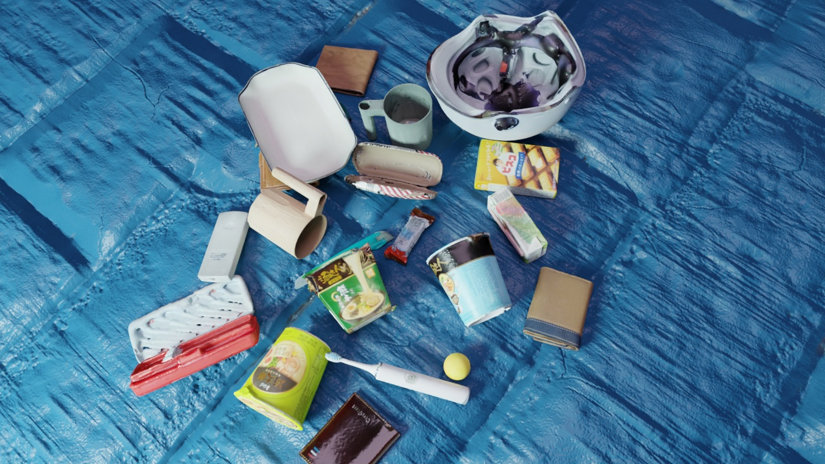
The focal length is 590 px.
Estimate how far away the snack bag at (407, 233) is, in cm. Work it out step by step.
Edge pixels: (425, 212), (393, 259)
Physical size across the view ≈ 9.5 cm
Size in pixels = √((425 − 393)² + (259 − 212)²) = 57 px
Depth = focal length × physical size / size in pixels = 590 × 9.5 / 57 = 98.3 cm
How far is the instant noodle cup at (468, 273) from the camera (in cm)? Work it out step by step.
Edge pixels: (455, 240), (488, 320)
Physical size across the view ≈ 13.3 cm
Size in pixels = √((488 − 455)² + (320 − 240)²) = 87 px
Depth = focal length × physical size / size in pixels = 590 × 13.3 / 87 = 90.2 cm
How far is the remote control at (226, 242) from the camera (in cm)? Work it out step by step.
Edge pixels: (237, 211), (213, 282)
Physical size across the view ≈ 12.6 cm
Size in pixels = √((237 − 213)² + (282 − 211)²) = 75 px
Depth = focal length × physical size / size in pixels = 590 × 12.6 / 75 = 99.1 cm
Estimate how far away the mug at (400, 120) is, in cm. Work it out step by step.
Edge pixels: (359, 110), (432, 110)
Physical size across the view ≈ 12.8 cm
Size in pixels = 432 − 359 = 73 px
Depth = focal length × physical size / size in pixels = 590 × 12.8 / 73 = 103.5 cm
